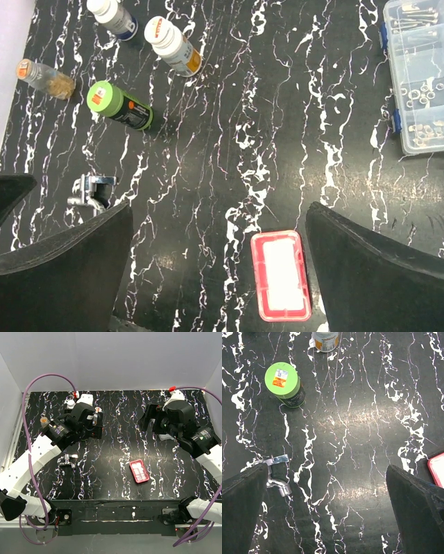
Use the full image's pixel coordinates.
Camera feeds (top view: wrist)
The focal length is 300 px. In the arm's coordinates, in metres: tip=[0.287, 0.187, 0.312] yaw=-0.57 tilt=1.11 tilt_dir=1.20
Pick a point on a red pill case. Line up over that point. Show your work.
Red pill case: at (260, 276)
Spot straight below the gripper: (300, 221)
Offset right in the image: about -0.058 m
Offset up in the image: about -0.075 m
Image right, in the arm's axes = (cos(yaw), sin(yaw)) = (cos(-0.57), sin(-0.57)) = (0.842, -0.540)
Image up, in the arm's axes = (-sin(yaw), cos(yaw)) = (0.540, 0.842)
Move = offset right * image right + offset up * image up = -0.058 * (0.842, -0.540) + (-0.075) * (0.540, 0.842) = (-0.089, -0.032) m
Goal = tip + move = (0.287, 0.187) + (-0.089, -0.032) = (0.198, 0.155) m
Length of the move = sqrt((-0.089)^2 + (-0.032)^2) = 0.095 m
Lined up already (within 0.02 m)? 0.095 >= 0.02, so no
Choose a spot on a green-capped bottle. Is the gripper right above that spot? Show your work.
Green-capped bottle: at (118, 105)
Spot straight below the gripper: (300, 221)
Offset right in the image: about -0.246 m
Offset up in the image: about 0.176 m
Image right, in the arm's axes = (cos(yaw), sin(yaw)) = (cos(-0.57), sin(-0.57)) = (0.842, -0.540)
Image up, in the arm's axes = (-sin(yaw), cos(yaw)) = (0.540, 0.842)
Move = offset right * image right + offset up * image up = -0.246 * (0.842, -0.540) + 0.176 * (0.540, 0.842) = (-0.112, 0.281) m
Goal = tip + move = (0.287, 0.187) + (-0.112, 0.281) = (0.175, 0.468) m
Length of the move = sqrt((-0.112)^2 + 0.281^2) = 0.302 m
Lined up (within 0.02 m)? 0.302 >= 0.02, so no
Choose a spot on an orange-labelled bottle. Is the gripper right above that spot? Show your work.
Orange-labelled bottle: at (172, 46)
Spot straight below the gripper: (300, 221)
Offset right in the image: about -0.157 m
Offset up in the image: about 0.258 m
Image right, in the arm's axes = (cos(yaw), sin(yaw)) = (cos(-0.57), sin(-0.57)) = (0.842, -0.540)
Image up, in the arm's axes = (-sin(yaw), cos(yaw)) = (0.540, 0.842)
Move = offset right * image right + offset up * image up = -0.157 * (0.842, -0.540) + 0.258 * (0.540, 0.842) = (0.007, 0.302) m
Goal = tip + move = (0.287, 0.187) + (0.007, 0.302) = (0.294, 0.489) m
Length of the move = sqrt(0.007^2 + 0.302^2) = 0.302 m
Lined up (within 0.02 m)? 0.302 >= 0.02, so no
